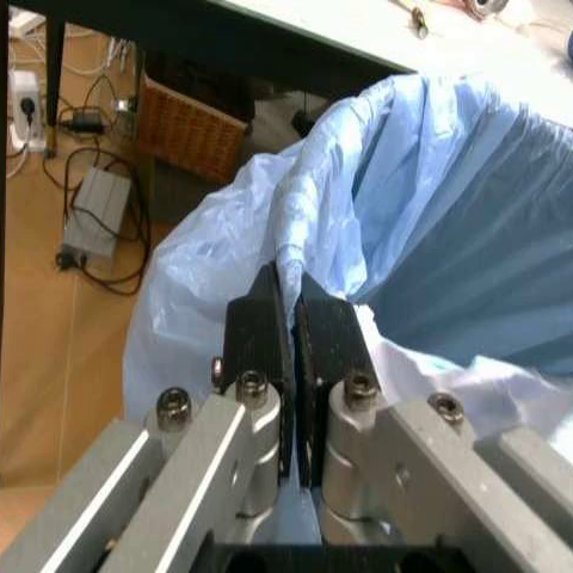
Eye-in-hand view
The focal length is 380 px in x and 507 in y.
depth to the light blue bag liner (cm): 23
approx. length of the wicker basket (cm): 29
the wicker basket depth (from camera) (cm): 111
